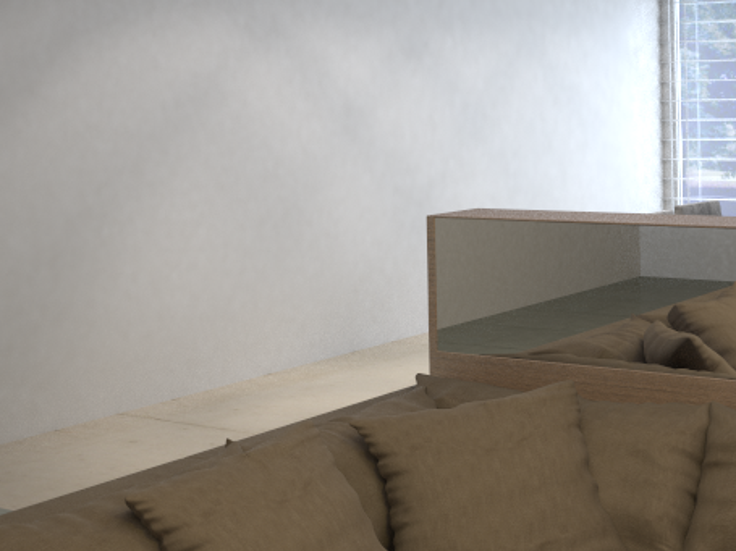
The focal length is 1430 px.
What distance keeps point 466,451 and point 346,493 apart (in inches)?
11.7

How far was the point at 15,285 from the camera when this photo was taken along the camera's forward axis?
5.70 m

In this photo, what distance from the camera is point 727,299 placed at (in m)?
2.98

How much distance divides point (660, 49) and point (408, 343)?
3.66m

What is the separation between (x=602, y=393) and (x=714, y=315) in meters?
0.33

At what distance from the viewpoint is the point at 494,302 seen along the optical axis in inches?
131

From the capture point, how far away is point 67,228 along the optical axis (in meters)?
5.87

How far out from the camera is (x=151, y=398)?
6.31m

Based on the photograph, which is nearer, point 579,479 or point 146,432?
point 579,479

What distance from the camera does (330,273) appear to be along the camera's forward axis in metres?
7.21

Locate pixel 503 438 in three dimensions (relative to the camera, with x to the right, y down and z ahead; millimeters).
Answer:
(260, 308, 2776)

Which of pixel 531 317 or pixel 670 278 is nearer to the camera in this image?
pixel 670 278

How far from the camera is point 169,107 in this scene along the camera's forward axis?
6.26m

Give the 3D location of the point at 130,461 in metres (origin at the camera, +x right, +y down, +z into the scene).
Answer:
(-0.84, 0.65, 5.37)

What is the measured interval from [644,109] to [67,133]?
202 inches

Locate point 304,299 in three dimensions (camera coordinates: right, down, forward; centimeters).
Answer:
(-30, 11, 707)

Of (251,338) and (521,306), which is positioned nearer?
(521,306)

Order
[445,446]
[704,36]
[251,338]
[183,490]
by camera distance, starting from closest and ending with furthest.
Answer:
1. [183,490]
2. [445,446]
3. [251,338]
4. [704,36]

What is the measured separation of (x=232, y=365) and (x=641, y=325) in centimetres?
379

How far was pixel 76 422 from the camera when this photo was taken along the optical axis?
600cm

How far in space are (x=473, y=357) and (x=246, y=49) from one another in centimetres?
355

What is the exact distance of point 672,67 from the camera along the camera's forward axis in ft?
33.0

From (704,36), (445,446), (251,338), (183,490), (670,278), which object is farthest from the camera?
(704,36)
